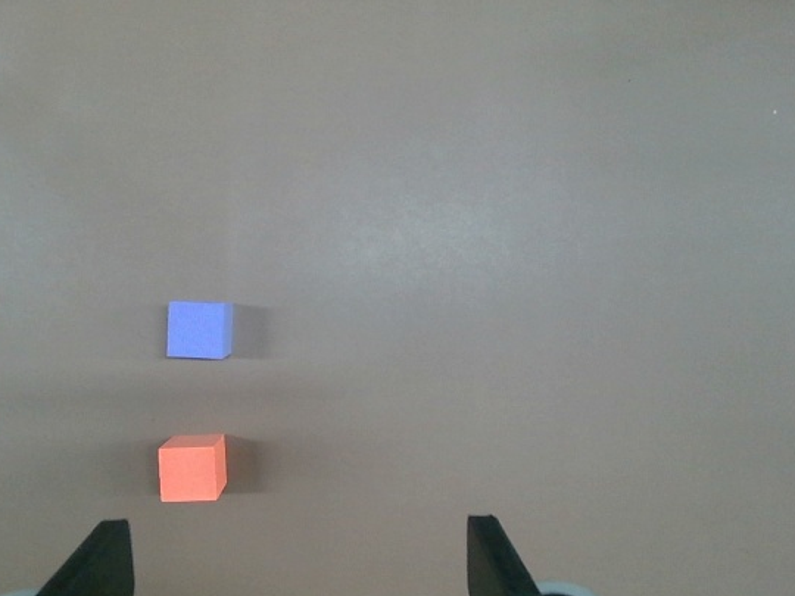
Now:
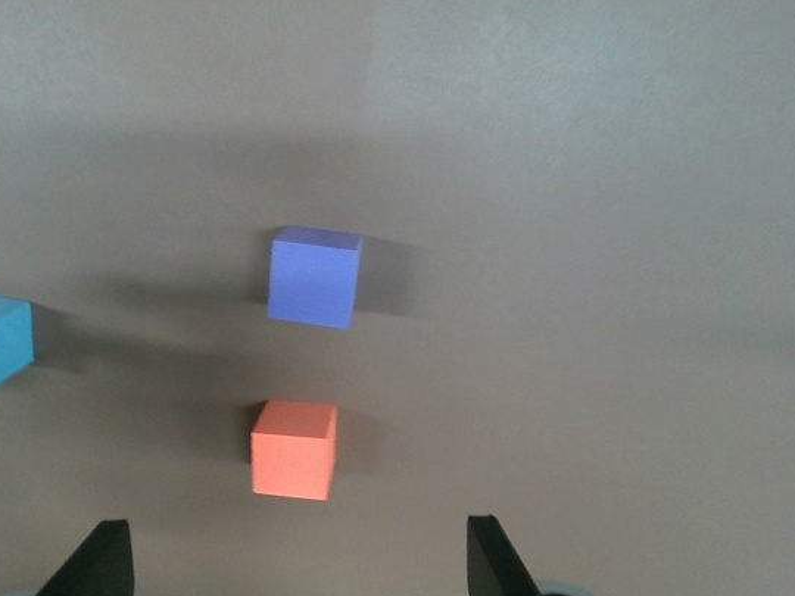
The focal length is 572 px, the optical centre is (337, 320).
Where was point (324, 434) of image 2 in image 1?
[214, 445]
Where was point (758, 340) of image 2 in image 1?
[504, 350]
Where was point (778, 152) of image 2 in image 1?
[479, 230]
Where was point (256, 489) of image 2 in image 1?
[163, 496]
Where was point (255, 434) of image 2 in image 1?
[161, 449]
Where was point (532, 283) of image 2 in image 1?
[351, 325]
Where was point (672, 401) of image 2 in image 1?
[461, 400]
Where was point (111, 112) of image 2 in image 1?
[59, 234]
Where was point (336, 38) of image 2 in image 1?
[208, 182]
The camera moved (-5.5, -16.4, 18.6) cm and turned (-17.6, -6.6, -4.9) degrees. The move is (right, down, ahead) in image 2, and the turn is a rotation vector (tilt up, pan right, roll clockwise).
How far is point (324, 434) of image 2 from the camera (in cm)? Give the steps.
Match in image 1: (214, 445)
Lens distortion: small
Corrected for the turn = (214, 445) rotated by (17.6, 6.6, 4.9) degrees = (281, 259)
Shift in y = 259 - 434 = -175 px
Pixels from centre = 259 - 320 = -61 px
Depth = (focal length * move down - pixels from centre * move ahead) / shift = (572 * (-16.4) - (-61) * 18.6) / (-175) = (-9380.8 - (-1134.6)) / (-175) = -8246.2 / (-175) = 47.1 cm
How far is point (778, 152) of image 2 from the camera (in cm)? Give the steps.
Match in image 1: (479, 230)
Lens distortion: small
Corrected for the turn = (479, 230) rotated by (17.6, 6.6, 4.9) degrees = (587, 45)
Shift in x = 587 - 778 = -191 px
Pixels from centre = 587 - 337 = 250 px
Depth = (focal length * move right - pixels from centre * move ahead) / shift = (572 * (-5.5) - 250 * 18.6) / (-191) = (-3146 - 4650) / (-191) = -7796 / (-191) = 40.8 cm
